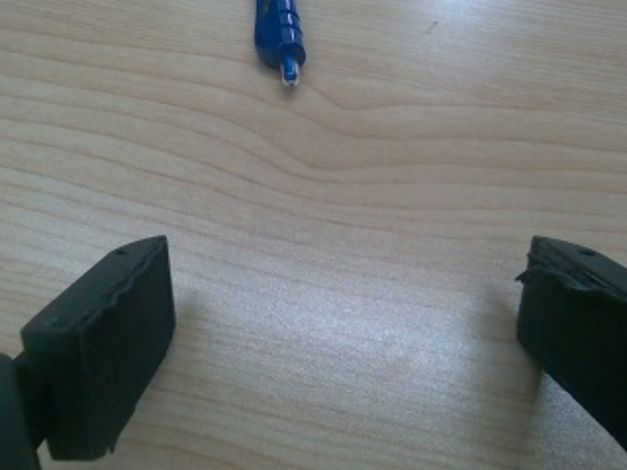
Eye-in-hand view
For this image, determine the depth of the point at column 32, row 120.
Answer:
13.2cm
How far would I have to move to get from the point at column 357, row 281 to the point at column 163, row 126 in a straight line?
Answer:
7.7cm
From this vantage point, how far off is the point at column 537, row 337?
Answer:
8.5cm
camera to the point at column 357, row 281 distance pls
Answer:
10.8cm
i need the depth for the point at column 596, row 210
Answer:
11.9cm
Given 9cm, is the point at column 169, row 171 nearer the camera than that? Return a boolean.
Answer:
false
